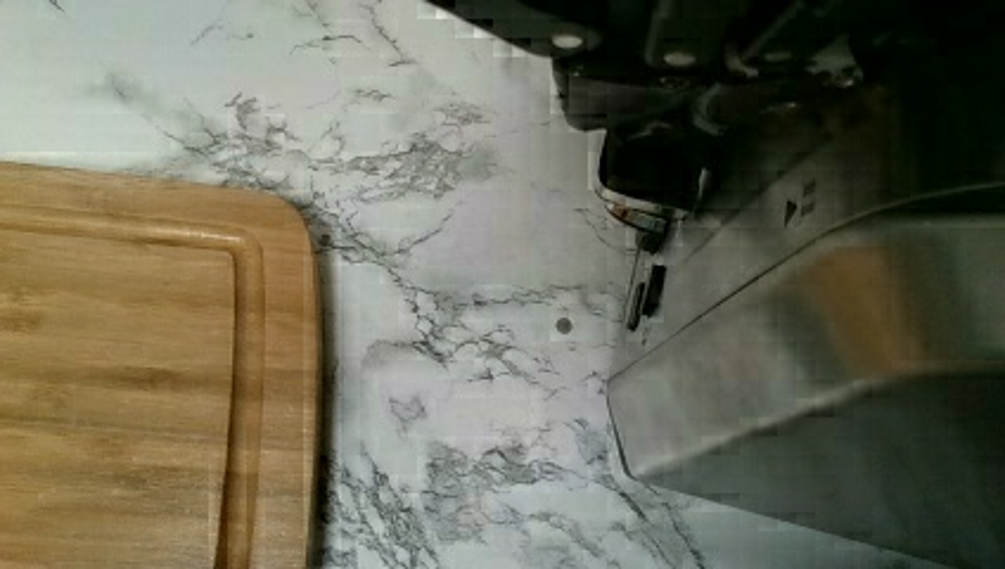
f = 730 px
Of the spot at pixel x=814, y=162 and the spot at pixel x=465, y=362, the spot at pixel x=465, y=362 is lower.
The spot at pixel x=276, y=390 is 18 millimeters above the work surface.
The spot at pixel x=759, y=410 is 115 millimeters above the work surface.
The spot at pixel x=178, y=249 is 18 millimeters above the work surface.
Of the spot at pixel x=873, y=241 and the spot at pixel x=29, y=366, the spot at pixel x=873, y=241 is higher.
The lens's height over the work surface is 256 millimeters.
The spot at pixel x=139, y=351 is 19 millimeters above the work surface.
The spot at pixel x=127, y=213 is 19 millimeters above the work surface.
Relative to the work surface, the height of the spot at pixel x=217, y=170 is 0 millimeters.
